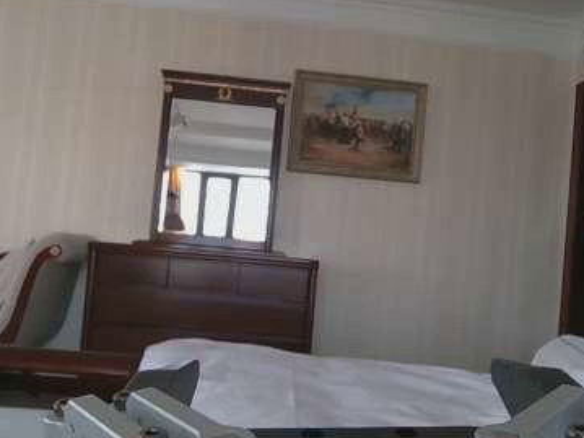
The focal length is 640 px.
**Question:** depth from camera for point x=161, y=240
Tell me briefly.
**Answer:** The depth is 367cm.

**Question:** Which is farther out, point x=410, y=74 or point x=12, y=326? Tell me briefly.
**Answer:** Point x=410, y=74 is the farther one.

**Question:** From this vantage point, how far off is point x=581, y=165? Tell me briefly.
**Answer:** The depth is 377cm.

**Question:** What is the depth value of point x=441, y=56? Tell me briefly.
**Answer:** 389cm.

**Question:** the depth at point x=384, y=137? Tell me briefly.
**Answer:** Looks like 383cm.

